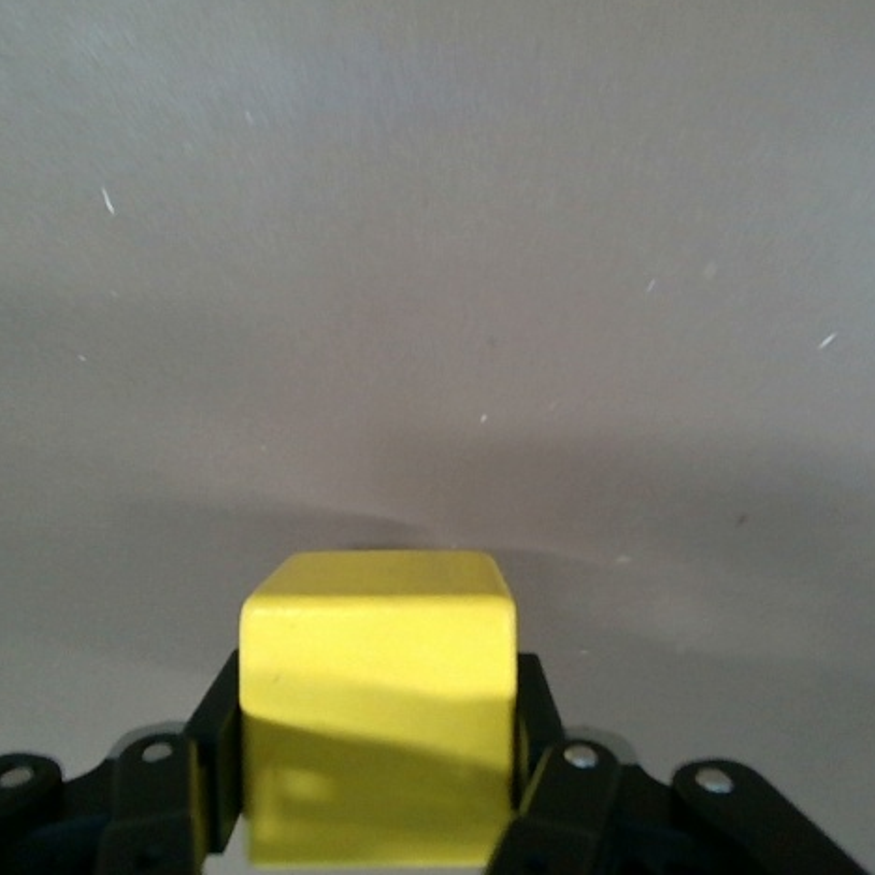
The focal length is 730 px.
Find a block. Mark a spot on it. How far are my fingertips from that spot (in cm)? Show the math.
Where the fingertips would meet: pixel (390, 692), depth ≈ 16.4 cm
Block: pixel (378, 655), depth ≈ 13.2 cm
Forward = object depth - fingertip depth = 13.2 - 16.4 = -3.2 cm
Right of the fingertips ≈ 0.0 cm
Down from the fingertips ≈ -1.9 cm
Total distance = √(forward² + right² + down²) = √((-3.2)² + 0.0² + (-1.9)²) = 3.7 cm
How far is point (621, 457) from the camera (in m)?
0.196
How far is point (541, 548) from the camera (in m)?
0.202
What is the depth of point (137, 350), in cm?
19.6
